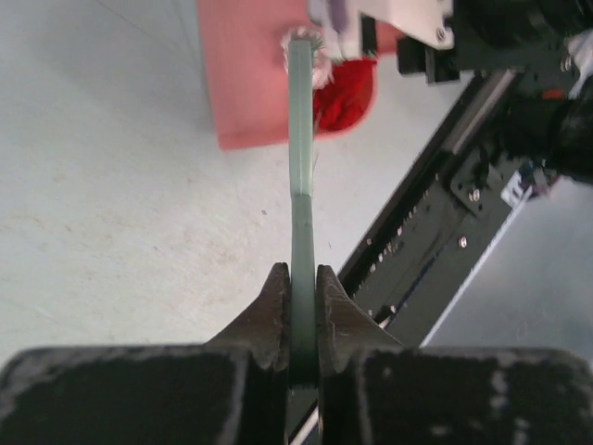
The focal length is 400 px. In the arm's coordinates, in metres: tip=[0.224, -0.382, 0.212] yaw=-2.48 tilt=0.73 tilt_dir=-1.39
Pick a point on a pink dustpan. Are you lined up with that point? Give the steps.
Pink dustpan: at (244, 25)
Spot straight below the gripper: (217, 191)
Gap right in the image ≈ 0.025 m
Gap up in the image ≈ 0.125 m
Image right, in the arm's axes = (cos(yaw), sin(yaw)) = (cos(-2.48), sin(-2.48)) = (-0.789, -0.614)
Image up, in the arm's axes = (-sin(yaw), cos(yaw)) = (0.614, -0.789)
Move = gap right × image right + gap up × image up = 0.025 × (-0.789, -0.614) + 0.125 × (0.614, -0.789) = (0.057, -0.114) m
New position = tip + move = (0.224, -0.382) + (0.057, -0.114) = (0.281, -0.496) m
Distance to move = √(0.057² + (-0.114)²) = 0.127 m
Lined up (within 0.02 m)? 0.127 ≥ 0.02, so no
